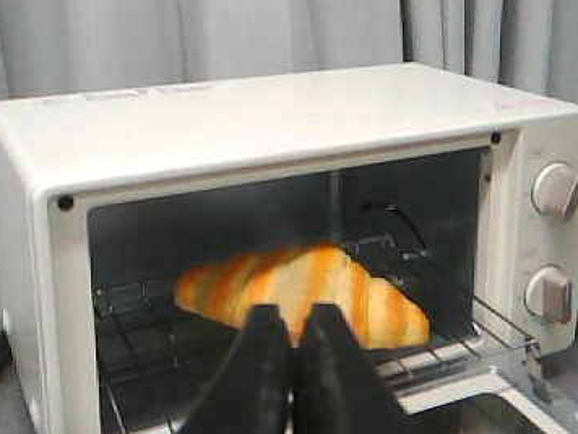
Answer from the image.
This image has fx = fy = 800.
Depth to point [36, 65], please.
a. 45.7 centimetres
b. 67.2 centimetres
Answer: b
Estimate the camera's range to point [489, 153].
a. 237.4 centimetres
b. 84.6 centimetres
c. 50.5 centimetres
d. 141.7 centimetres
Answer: c
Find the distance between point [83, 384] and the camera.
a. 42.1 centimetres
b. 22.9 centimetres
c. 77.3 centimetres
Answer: a
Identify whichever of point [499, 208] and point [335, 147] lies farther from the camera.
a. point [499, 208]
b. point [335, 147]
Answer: a
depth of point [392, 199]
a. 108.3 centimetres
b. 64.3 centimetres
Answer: b
